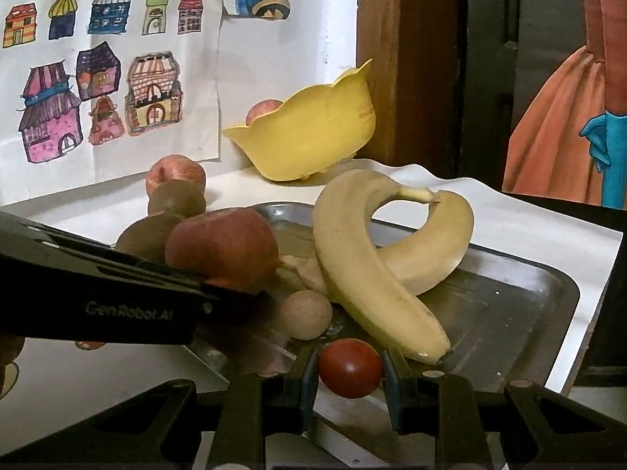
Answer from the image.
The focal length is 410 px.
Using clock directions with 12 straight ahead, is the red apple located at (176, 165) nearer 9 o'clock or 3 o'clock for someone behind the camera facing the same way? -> 9 o'clock
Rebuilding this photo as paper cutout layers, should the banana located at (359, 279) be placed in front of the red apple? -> yes
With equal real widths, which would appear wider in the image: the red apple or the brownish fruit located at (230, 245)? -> the brownish fruit
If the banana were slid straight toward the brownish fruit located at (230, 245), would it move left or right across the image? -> left
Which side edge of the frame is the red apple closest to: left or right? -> left
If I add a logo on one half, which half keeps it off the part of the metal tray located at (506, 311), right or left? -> left
